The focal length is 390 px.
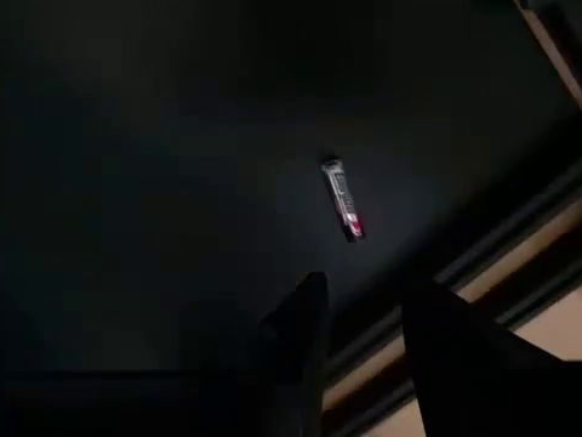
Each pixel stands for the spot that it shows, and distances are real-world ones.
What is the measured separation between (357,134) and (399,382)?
165 millimetres

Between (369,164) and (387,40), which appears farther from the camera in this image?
(369,164)

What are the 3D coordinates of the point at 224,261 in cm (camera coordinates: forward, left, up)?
(21.5, 3.5, -2.3)

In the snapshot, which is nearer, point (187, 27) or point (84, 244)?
point (187, 27)

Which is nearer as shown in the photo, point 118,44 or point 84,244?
point 118,44

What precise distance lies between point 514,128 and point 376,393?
0.182 meters

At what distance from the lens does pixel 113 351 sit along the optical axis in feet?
0.791

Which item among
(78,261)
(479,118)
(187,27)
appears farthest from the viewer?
(78,261)

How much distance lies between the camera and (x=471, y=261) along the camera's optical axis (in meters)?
0.204

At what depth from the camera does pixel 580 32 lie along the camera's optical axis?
150 millimetres

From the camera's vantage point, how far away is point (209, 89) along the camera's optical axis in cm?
17.3

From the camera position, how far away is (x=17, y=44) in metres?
0.162

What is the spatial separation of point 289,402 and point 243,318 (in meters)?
0.183

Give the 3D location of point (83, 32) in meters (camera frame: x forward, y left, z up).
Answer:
(0.160, 0.082, 0.073)

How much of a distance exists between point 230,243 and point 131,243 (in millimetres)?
50

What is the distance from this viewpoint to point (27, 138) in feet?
0.589

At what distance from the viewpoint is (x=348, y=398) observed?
25.9cm

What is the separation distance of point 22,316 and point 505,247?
0.863ft

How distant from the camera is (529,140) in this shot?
189mm

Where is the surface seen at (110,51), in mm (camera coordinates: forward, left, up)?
(164, 73, 68)

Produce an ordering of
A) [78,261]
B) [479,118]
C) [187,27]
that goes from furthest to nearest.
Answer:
[78,261] → [479,118] → [187,27]

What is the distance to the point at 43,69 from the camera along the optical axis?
6.55 inches

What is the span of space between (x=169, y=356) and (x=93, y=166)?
0.124 meters
